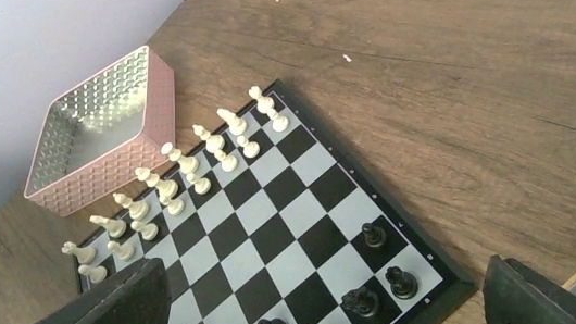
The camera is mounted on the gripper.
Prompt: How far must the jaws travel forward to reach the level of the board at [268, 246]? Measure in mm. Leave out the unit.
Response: 195

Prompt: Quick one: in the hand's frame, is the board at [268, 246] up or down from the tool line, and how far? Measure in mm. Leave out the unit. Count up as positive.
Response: -154

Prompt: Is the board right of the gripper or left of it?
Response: left

